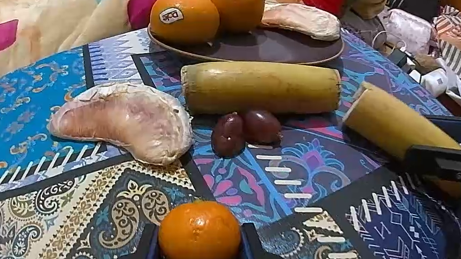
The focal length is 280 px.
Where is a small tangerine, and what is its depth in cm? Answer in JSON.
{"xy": [199, 235], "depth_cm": 10.3}
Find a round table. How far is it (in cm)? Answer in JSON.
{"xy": [19, 213], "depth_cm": 13.6}
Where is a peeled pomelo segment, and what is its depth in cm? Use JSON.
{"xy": [300, 20], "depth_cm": 25.3}
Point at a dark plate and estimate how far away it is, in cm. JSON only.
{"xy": [273, 50], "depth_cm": 24.5}
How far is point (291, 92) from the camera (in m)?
0.165
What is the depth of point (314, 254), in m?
0.119
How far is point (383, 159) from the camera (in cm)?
15.9
